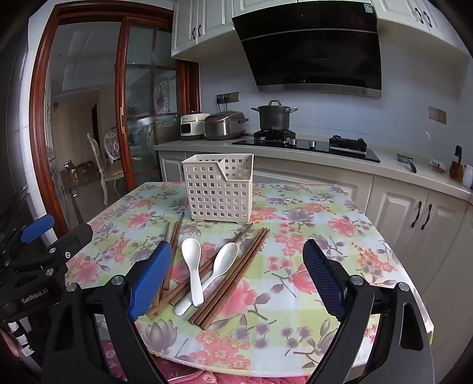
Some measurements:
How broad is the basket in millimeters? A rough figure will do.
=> 150
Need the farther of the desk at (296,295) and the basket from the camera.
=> basket
